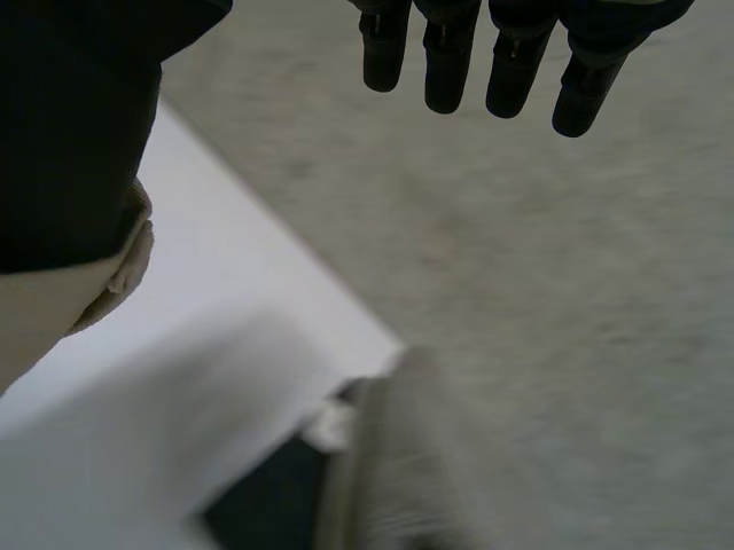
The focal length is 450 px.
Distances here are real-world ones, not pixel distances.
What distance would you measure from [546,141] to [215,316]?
0.409 m

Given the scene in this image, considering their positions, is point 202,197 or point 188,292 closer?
point 188,292

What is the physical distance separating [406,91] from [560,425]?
0.479 m

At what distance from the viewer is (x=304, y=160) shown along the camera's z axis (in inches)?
22.71

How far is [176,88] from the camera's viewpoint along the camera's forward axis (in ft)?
1.919

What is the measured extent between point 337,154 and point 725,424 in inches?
23.44

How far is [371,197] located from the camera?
573mm

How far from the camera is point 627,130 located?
498 mm

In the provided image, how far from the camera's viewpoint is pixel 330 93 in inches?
21.67

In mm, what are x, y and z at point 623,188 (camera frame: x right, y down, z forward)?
(298, -95, 514)

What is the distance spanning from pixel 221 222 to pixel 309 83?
0.694 feet

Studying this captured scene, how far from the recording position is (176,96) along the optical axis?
0.587 meters

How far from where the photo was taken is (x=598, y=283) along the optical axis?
1.796ft

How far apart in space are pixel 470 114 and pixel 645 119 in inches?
7.41

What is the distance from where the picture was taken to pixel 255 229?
528 mm

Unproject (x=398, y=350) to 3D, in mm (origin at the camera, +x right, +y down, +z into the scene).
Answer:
(47, 104, 599)

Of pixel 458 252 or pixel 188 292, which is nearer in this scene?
pixel 188 292

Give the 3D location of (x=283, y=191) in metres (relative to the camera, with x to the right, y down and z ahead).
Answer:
(-0.103, -0.104, 0.592)

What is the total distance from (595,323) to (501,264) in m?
0.139

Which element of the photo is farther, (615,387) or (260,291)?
(615,387)

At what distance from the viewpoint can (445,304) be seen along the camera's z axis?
0.590m
